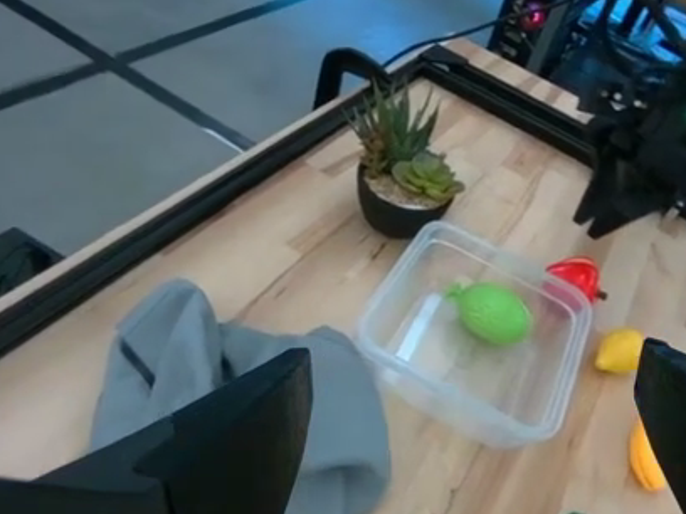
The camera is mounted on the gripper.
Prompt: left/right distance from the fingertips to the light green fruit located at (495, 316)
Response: Close to 5.5 cm to the right.

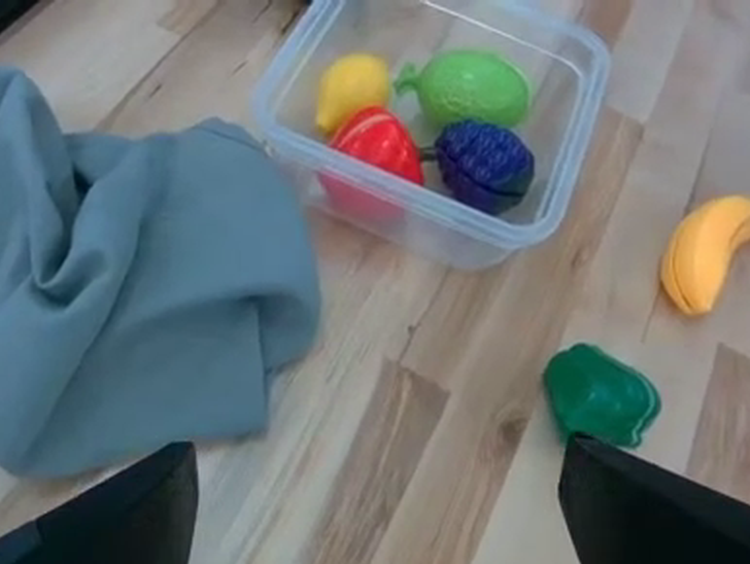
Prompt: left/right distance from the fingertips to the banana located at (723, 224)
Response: Close to 23.3 cm to the right.

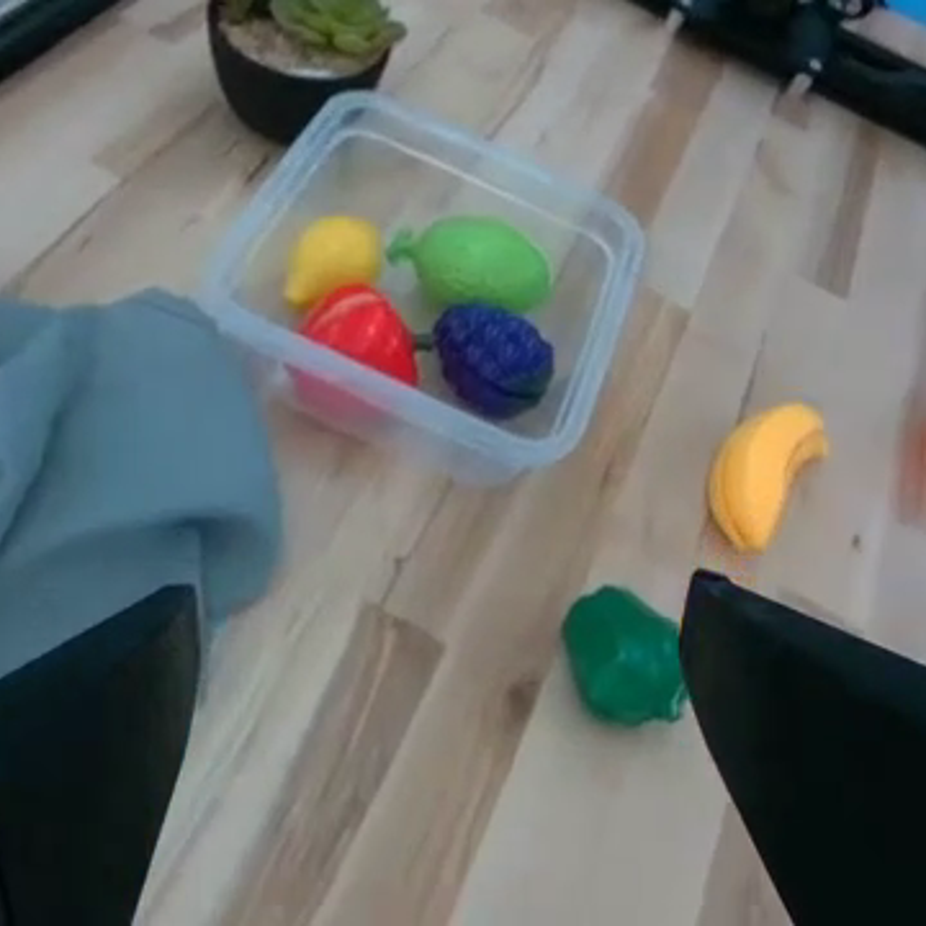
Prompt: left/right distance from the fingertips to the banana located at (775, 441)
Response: Close to 19.4 cm to the right.

